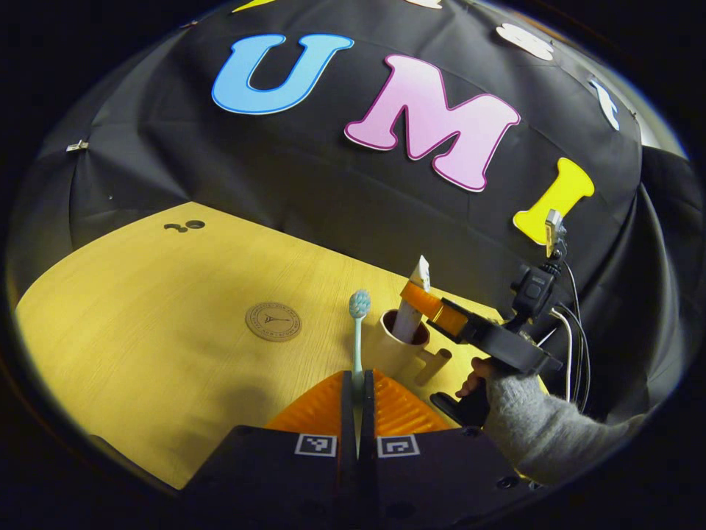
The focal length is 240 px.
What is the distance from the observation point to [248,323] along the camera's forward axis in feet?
1.071

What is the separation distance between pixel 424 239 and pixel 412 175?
0.648 ft

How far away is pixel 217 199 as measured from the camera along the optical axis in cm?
59.1

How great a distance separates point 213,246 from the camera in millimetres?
471

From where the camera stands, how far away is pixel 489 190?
19.51 inches

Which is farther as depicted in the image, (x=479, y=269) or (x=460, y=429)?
(x=479, y=269)

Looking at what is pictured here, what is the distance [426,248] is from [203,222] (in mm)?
621

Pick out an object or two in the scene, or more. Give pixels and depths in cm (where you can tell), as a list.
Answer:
- cup (397,345): 28.8 cm
- desktop (148,354)
- coaster (272,322): 35.0 cm
- toothbrush (358,313): 17.0 cm

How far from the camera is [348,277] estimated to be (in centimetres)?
57.1

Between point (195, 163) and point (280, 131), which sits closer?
point (280, 131)

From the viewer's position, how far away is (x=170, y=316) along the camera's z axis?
26.3cm

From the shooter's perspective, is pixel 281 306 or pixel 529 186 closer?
pixel 281 306

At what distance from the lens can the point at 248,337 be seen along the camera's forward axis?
303 millimetres

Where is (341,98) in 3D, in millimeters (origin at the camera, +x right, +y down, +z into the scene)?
(-29, -416, 394)

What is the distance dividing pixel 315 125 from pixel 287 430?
572 millimetres

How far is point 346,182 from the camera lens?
0.530 metres

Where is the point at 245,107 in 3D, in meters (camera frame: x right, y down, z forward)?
(-0.258, -0.425, 0.396)

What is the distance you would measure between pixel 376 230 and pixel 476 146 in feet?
1.180
